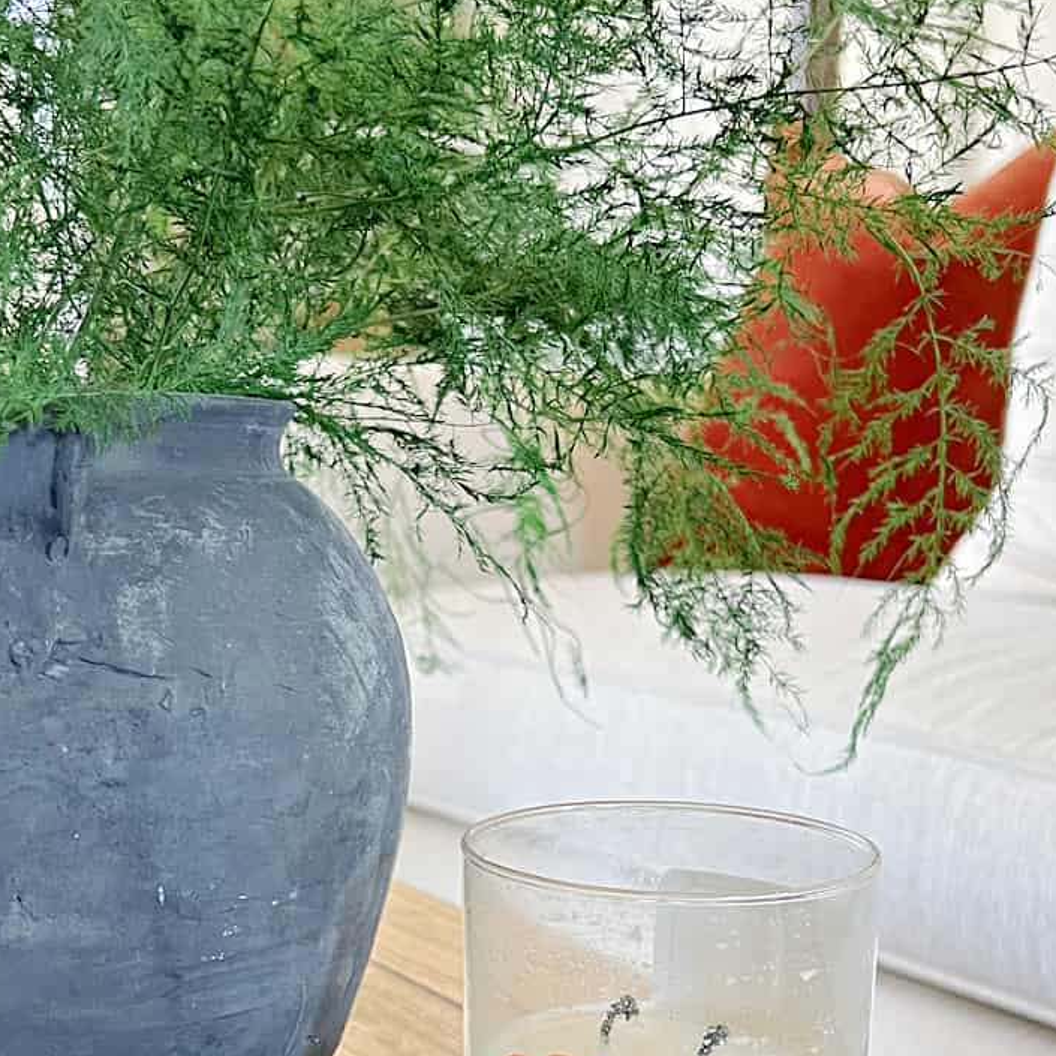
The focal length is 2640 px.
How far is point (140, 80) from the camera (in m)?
0.58
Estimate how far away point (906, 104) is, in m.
0.66
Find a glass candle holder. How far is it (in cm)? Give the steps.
Position in the image: (686, 965)
Endpoints: (465, 865), (868, 1052)
Apparent size = √((868 − 465)² + (1052 − 865)²) = 444 px
Actual size ≈ 11.6 cm
Distance = focal length × actual size ÷ apparent size = 2640 × 11.6 ÷ 444 = 69.0 cm
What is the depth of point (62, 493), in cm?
60.7
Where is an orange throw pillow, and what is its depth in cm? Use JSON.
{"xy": [847, 342], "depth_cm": 160.3}
